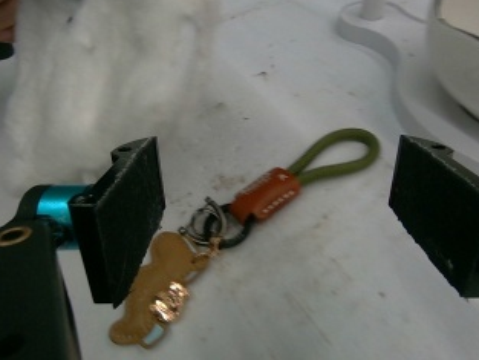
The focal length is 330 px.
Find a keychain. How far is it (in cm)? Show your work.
Pixel: (184, 248)
Edges: (112, 326), (348, 129)
Apparent size = sqrt((348 - 112)^2 + (326 - 129)^2) = 307 px
Actual size: about 17.3 cm
Distance = focal length * actual size / apparent size = 330 * 17.3 / 307 = 18.6 cm
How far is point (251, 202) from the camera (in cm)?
17.8
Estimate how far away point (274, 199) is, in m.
0.181
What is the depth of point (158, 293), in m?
0.160
